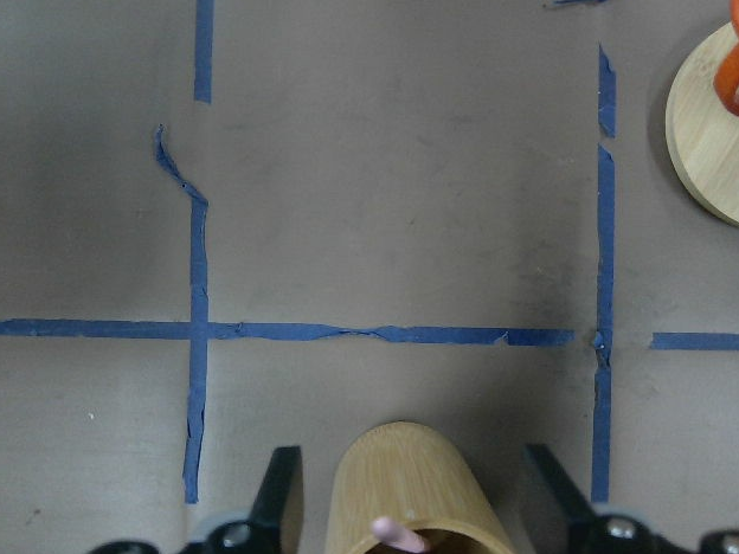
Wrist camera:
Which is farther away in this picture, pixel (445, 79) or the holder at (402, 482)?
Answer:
Pixel (445, 79).
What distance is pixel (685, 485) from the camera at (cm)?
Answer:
31.8 cm.
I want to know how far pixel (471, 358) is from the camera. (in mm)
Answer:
318 mm.
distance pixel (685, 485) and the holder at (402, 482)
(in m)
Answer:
0.195 m.
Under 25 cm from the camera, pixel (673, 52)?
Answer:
No.
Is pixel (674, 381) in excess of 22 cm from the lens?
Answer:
Yes.
